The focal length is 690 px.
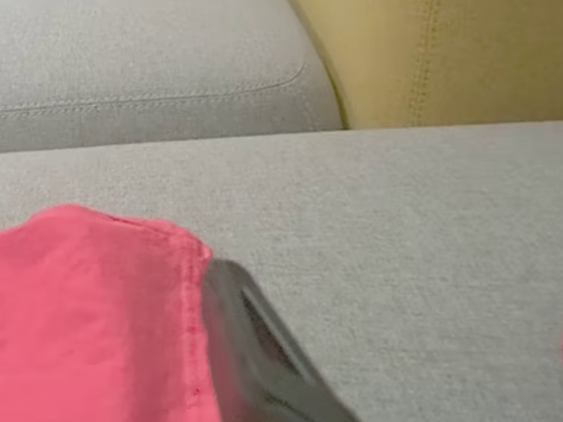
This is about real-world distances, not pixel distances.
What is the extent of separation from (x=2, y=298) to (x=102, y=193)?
0.126 metres

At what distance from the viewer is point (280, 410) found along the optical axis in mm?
83

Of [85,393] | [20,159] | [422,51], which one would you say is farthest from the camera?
[422,51]

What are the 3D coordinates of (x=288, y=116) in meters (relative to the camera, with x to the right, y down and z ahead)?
(0.004, -0.080, 0.618)

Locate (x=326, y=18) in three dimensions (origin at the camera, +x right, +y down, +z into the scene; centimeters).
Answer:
(3.8, -18.2, 70.4)

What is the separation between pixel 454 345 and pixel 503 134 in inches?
8.18

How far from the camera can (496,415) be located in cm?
24.6

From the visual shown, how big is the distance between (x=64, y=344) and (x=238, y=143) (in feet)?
0.741

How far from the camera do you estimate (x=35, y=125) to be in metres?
0.563

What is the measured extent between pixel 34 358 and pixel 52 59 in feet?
1.466

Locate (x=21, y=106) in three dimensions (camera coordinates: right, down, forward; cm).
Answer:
(-21.7, -9.2, 56.4)

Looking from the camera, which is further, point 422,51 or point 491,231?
point 422,51

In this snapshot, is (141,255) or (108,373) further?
(141,255)

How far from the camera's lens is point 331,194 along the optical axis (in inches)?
14.34

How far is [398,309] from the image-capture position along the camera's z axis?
0.937 feet

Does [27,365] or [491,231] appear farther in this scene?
[491,231]

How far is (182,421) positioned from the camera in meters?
0.215

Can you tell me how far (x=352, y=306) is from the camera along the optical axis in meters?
0.284

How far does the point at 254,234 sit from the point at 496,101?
0.301m

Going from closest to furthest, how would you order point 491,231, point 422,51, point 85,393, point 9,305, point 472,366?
1. point 85,393
2. point 9,305
3. point 472,366
4. point 491,231
5. point 422,51

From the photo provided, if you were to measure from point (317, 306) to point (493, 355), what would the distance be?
60 millimetres

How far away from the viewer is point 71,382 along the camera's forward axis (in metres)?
0.211

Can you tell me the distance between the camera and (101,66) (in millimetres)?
599
